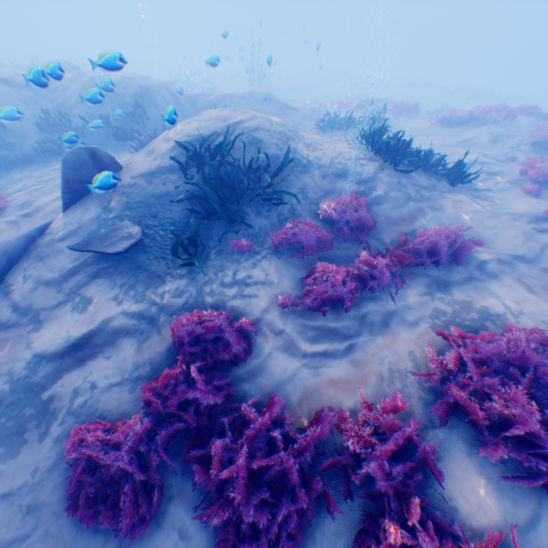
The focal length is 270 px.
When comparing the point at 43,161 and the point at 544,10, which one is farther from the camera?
the point at 544,10

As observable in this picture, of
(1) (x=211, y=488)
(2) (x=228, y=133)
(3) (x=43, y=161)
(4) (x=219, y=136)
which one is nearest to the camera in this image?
(1) (x=211, y=488)

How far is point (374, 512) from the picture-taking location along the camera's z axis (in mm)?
3406

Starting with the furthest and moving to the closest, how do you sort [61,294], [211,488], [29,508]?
[61,294] > [29,508] > [211,488]

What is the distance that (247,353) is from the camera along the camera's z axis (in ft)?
14.7

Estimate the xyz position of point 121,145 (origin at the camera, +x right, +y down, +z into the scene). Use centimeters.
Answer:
(-658, -551, 1180)

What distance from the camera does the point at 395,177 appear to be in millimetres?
7625

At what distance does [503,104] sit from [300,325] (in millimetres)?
19157

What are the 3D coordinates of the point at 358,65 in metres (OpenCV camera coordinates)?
(19.43, -48.03, 63.12)

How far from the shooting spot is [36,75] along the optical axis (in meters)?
6.21

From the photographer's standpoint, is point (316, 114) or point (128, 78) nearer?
point (128, 78)

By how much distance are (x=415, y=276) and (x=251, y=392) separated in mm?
4038

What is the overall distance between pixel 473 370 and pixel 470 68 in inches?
4032

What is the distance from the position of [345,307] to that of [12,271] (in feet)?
23.2

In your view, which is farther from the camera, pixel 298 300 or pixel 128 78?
pixel 128 78

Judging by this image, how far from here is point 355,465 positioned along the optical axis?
3703 mm

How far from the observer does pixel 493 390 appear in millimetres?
3678

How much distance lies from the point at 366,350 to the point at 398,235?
3334mm

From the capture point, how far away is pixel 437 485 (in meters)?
3.44

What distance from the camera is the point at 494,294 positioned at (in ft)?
17.2

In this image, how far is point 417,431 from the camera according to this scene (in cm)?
381

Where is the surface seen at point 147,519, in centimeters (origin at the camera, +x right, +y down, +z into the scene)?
(-164, 319, 357)

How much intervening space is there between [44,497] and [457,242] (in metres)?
8.06
